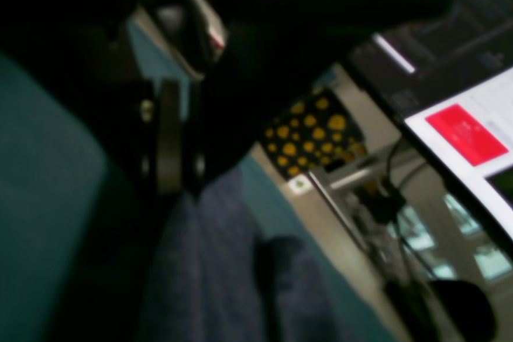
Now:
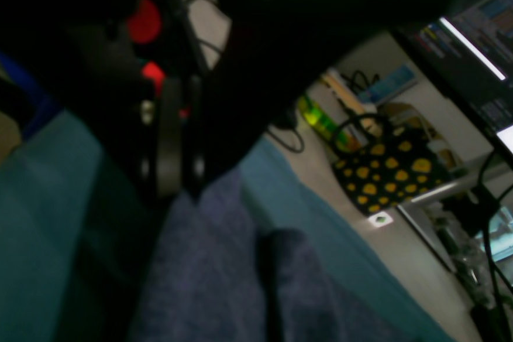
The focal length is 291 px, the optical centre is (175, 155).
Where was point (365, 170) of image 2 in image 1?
[285, 129]
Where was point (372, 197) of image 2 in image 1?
[291, 158]
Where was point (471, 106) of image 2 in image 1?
[381, 96]
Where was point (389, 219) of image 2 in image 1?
[308, 185]
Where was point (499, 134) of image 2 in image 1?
[407, 120]
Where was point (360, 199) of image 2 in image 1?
[280, 161]
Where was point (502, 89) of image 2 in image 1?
[411, 80]
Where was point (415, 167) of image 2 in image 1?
[331, 124]
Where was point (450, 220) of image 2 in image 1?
[363, 210]
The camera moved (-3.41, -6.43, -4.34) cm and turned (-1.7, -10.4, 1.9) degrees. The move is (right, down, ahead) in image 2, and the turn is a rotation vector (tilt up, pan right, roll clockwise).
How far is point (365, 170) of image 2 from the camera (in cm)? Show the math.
Same point in image 1: (285, 129)
Lens distortion: too large to triangulate
Depth: about 37.8 cm
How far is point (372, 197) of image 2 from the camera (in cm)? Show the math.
Same point in image 1: (291, 158)
Lens distortion: too large to triangulate
Depth: about 38.0 cm
